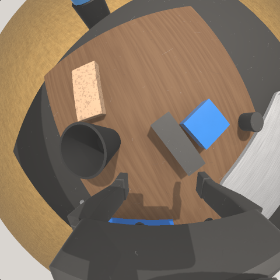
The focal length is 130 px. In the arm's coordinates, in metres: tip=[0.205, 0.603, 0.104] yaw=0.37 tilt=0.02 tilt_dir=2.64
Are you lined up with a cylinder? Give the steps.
Cylinder: pixel (251, 121)
Spot straight below the gripper: (160, 162)
Error right in the picture ≈ 0.152 m
Error up in the picture ≈ 0.075 m
Picture right, in the arm's axes = (cos(yaw), sin(yaw)) = (cos(0.37), sin(0.37)) = (0.932, 0.362)
Picture up, in the arm's axes = (-sin(yaw), cos(yaw)) = (-0.362, 0.932)
Move = error right × picture right + error up × picture up = 0.152 × (0.932, 0.362) + 0.075 × (-0.362, 0.932) = (0.115, 0.125) m
New position = tip + move = (0.205, 0.603) + (0.115, 0.125) = (0.320, 0.728) m
Length of the move = √(0.115² + 0.125²) = 0.170 m
Lined up (within 0.02 m)? 0.170 ≥ 0.02, so no
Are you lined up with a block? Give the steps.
Block: pixel (178, 144)
Spot straight below the gripper: (160, 162)
Error right in the picture ≈ 0.024 m
Error up in the picture ≈ 0.039 m
Picture right, in the arm's axes = (cos(yaw), sin(yaw)) = (cos(0.37), sin(0.37)) = (0.932, 0.362)
Picture up, in the arm's axes = (-sin(yaw), cos(yaw)) = (-0.362, 0.932)
Move = error right × picture right + error up × picture up = 0.024 × (0.932, 0.362) + 0.039 × (-0.362, 0.932) = (0.008, 0.045) m
New position = tip + move = (0.205, 0.603) + (0.008, 0.045) = (0.213, 0.648) m
Length of the move = √(0.008² + 0.045²) = 0.046 m
Lined up (within 0.02 m)? 0.046 ≥ 0.02, so no
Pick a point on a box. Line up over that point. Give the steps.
Box: pixel (88, 92)
Spot straight below the gripper: (160, 162)
Error right in the picture ≈ -0.123 m
Error up in the picture ≈ 0.124 m
Picture right, in the arm's axes = (cos(yaw), sin(yaw)) = (cos(0.37), sin(0.37)) = (0.932, 0.362)
Picture up, in the arm's axes = (-sin(yaw), cos(yaw)) = (-0.362, 0.932)
Move = error right × picture right + error up × picture up = -0.123 × (0.932, 0.362) + 0.124 × (-0.362, 0.932) = (-0.160, 0.071) m
New position = tip + move = (0.205, 0.603) + (-0.160, 0.071) = (0.045, 0.674) m
Length of the move = √((-0.160)² + 0.071²) = 0.175 m
Lined up already (within 0.02 m)? 0.175 ≥ 0.02, so no
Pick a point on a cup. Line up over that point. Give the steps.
Cup: pixel (87, 149)
Spot straight below the gripper: (160, 162)
Error right in the picture ≈ -0.115 m
Error up in the picture ≈ 0.031 m
Picture right, in the arm's axes = (cos(yaw), sin(yaw)) = (cos(0.37), sin(0.37)) = (0.932, 0.362)
Picture up, in the arm's axes = (-sin(yaw), cos(yaw)) = (-0.362, 0.932)
Move = error right × picture right + error up × picture up = -0.115 × (0.932, 0.362) + 0.031 × (-0.362, 0.932) = (-0.118, -0.013) m
New position = tip + move = (0.205, 0.603) + (-0.118, -0.013) = (0.087, 0.590) m
Length of the move = √((-0.118)² + (-0.013)²) = 0.119 m
Lined up already (within 0.02 m)? 0.119 ≥ 0.02, so no
